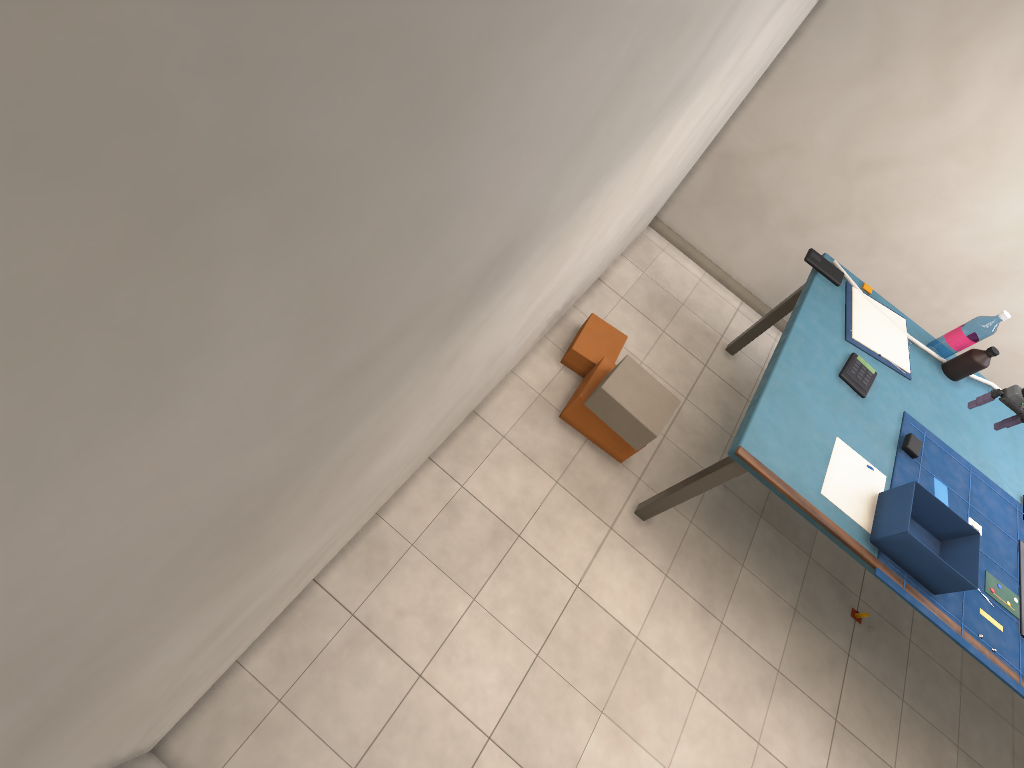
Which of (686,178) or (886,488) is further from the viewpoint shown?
(686,178)

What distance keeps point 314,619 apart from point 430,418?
839 mm

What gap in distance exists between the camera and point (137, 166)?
219mm

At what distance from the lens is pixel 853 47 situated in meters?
2.283

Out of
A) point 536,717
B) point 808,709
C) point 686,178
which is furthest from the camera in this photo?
point 686,178

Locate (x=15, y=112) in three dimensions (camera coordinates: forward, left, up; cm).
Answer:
(17.1, 16.5, 9.0)

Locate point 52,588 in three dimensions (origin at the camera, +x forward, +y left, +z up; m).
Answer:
(0.400, 0.357, -0.159)

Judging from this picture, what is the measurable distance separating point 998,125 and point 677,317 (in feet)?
5.061

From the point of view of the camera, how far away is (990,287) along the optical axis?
2.535 m

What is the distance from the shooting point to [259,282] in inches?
13.62

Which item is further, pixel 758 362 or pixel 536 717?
pixel 758 362

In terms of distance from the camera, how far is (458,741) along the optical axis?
1.648 metres

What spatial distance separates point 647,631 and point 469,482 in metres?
0.917

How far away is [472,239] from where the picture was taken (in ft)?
2.124

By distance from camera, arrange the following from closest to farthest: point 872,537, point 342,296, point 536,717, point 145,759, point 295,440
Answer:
point 342,296 < point 295,440 < point 145,759 < point 872,537 < point 536,717

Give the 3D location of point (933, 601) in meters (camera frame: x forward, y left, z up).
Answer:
(1.612, -1.321, -0.682)

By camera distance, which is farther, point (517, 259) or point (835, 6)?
point (835, 6)

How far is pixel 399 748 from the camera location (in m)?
1.587

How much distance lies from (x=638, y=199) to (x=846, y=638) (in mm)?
2162

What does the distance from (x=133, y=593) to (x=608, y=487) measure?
1.953 metres

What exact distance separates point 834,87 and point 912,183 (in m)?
0.593

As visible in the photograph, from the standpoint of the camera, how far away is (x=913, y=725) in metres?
2.237

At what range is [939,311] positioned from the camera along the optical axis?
2.723 meters
